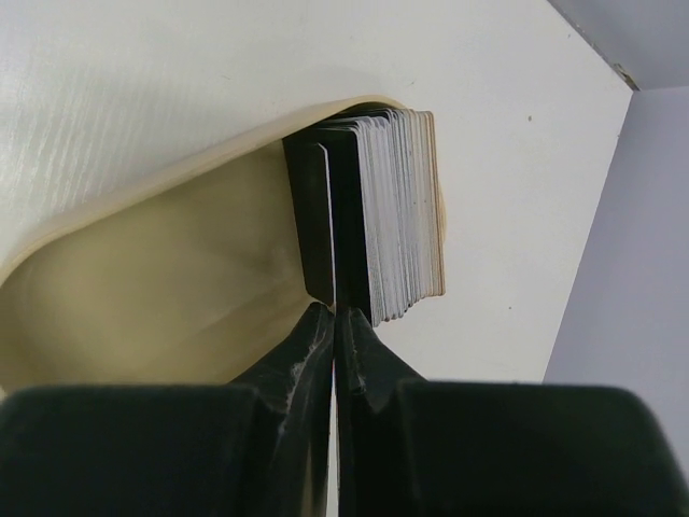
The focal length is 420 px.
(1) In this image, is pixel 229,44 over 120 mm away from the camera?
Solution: yes
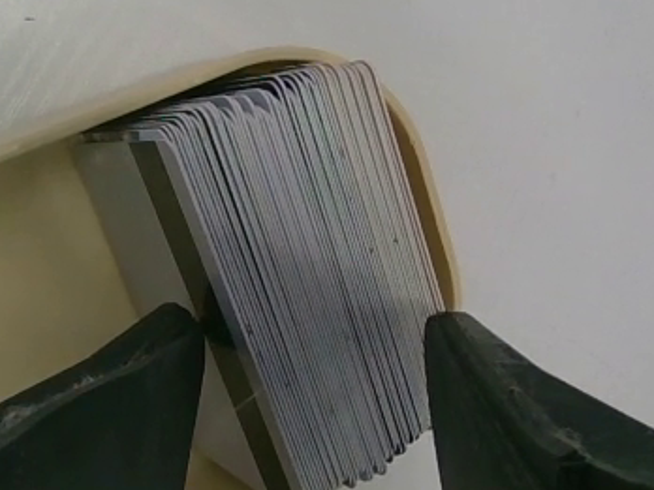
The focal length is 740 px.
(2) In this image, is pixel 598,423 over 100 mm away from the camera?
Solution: no
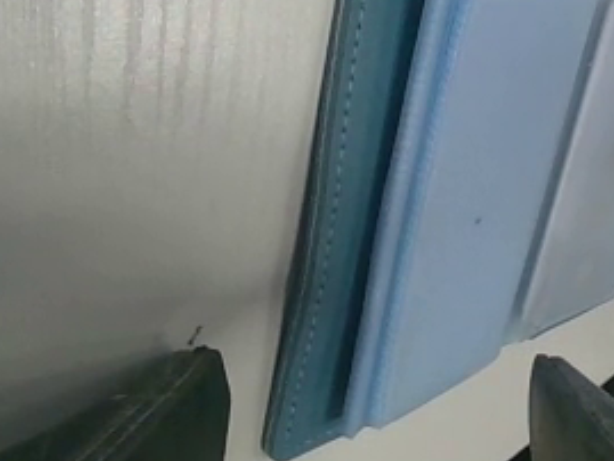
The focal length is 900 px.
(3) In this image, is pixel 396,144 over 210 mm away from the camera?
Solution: no
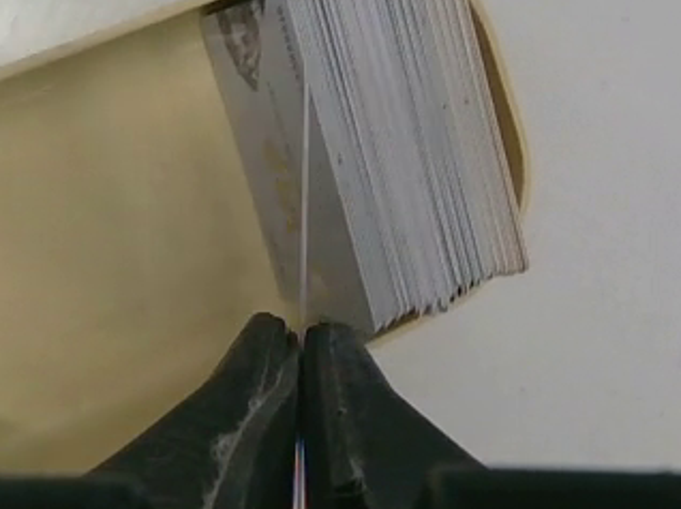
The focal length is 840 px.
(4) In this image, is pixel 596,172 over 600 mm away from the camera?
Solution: no
